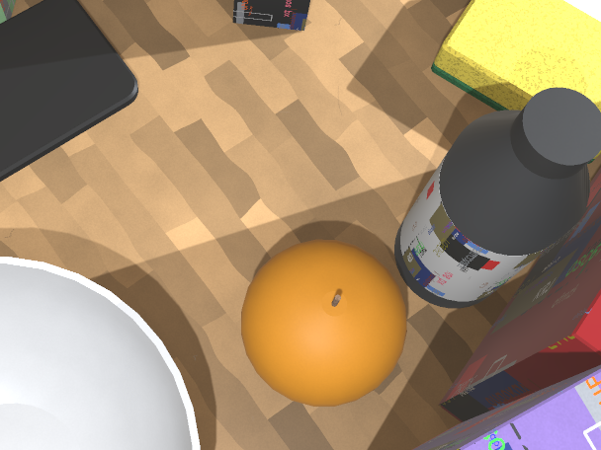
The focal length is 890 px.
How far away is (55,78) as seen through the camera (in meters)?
0.45

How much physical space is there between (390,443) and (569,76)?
0.21 m

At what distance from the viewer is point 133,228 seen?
1.441 feet

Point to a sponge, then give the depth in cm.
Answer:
(541, 53), 46.5 cm

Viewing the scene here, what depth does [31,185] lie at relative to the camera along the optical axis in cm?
44.1

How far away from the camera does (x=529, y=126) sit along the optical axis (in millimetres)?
308

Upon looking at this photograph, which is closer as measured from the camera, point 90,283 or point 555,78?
point 90,283

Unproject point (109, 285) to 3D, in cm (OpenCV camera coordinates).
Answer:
(-9.2, 2.9, 42.9)

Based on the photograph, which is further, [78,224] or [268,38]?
[268,38]

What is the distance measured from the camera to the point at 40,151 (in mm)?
440

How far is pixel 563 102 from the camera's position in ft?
1.03

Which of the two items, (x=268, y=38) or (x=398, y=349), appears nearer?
(x=398, y=349)

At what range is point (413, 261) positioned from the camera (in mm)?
420

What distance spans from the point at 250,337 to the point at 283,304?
24 millimetres

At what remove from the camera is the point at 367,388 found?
0.38m

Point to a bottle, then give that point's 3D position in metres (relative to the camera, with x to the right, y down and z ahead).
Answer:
(500, 197), at (0.075, -0.010, 0.333)

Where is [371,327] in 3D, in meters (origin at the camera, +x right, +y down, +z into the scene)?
(0.029, 0.042, 0.368)

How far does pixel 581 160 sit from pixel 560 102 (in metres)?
0.02
